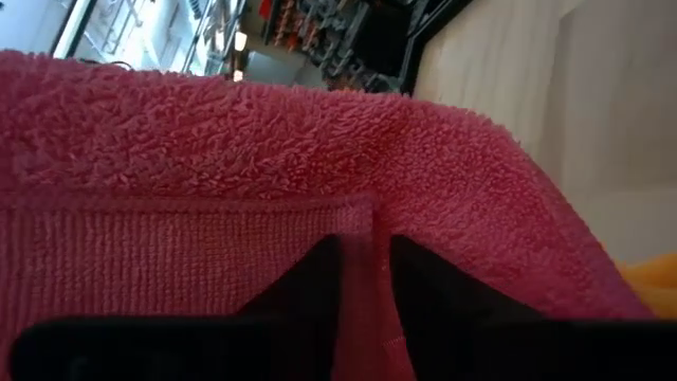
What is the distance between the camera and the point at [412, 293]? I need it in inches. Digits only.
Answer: 3.4
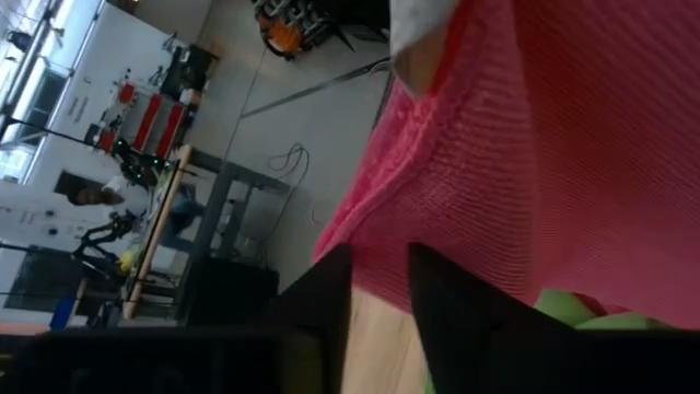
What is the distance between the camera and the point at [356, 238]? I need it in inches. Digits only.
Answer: 4.1
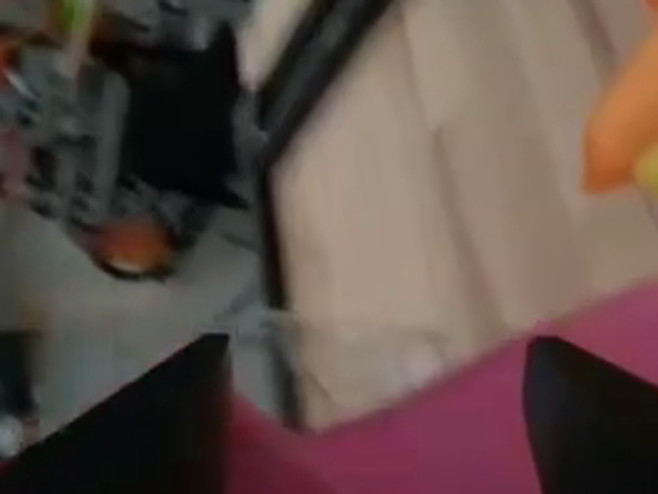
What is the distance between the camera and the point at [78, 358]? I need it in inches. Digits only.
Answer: 179.3
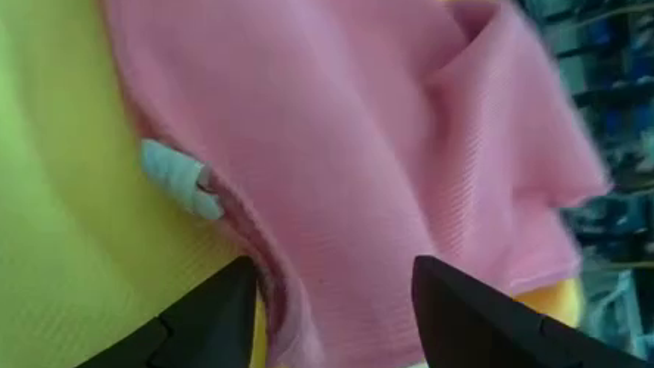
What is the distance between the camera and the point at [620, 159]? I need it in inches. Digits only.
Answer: 150.2
